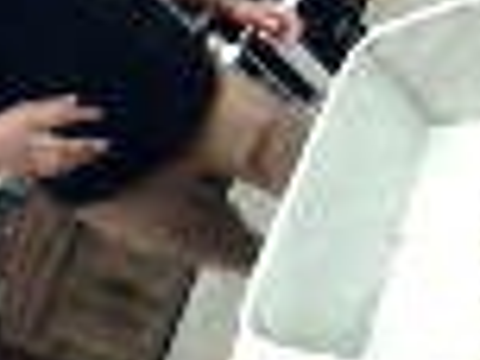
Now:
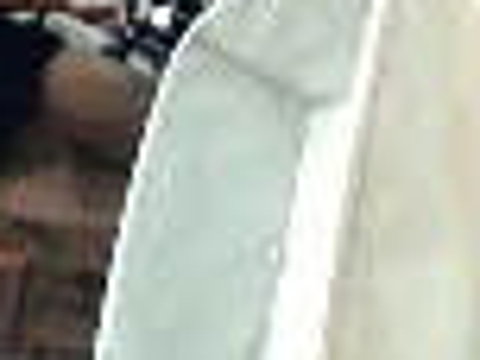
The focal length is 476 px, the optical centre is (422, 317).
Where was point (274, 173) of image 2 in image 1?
[401, 167]
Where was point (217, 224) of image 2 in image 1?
[360, 193]
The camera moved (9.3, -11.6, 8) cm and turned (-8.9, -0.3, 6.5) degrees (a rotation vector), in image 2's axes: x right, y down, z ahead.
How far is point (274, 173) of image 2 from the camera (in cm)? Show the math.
In image 1: (401, 167)
Lens distortion: too large to triangulate
Depth by eye ≈ 42.3 cm
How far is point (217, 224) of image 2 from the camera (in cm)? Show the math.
In image 1: (360, 193)
Lens distortion: too large to triangulate
Depth by eye ≈ 38.2 cm
